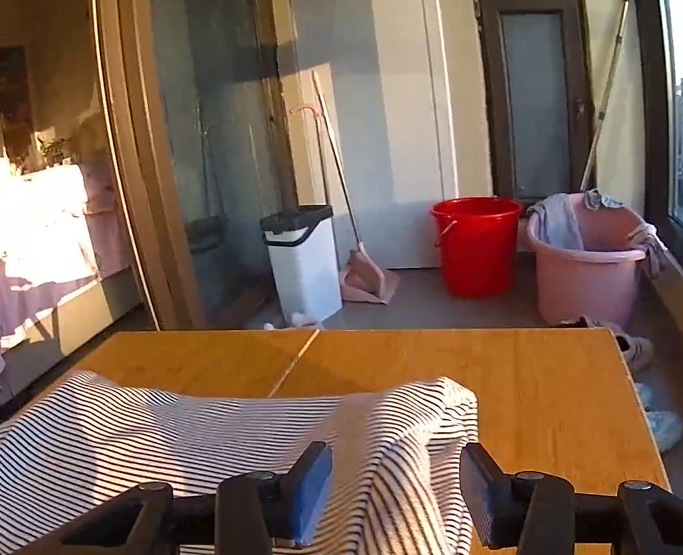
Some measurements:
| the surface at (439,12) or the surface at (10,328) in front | surface at (10,328) |
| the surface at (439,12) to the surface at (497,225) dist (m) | 0.88 |
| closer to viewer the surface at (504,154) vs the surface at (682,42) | surface at (682,42) |
